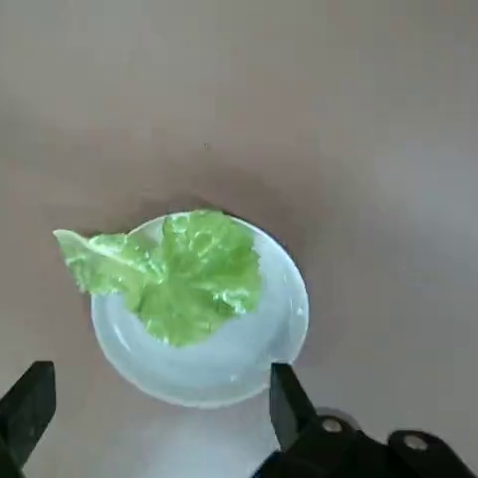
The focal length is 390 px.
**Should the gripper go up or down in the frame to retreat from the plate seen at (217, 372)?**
Up

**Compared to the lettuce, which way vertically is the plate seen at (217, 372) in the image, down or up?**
Down

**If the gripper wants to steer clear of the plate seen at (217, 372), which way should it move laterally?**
Left

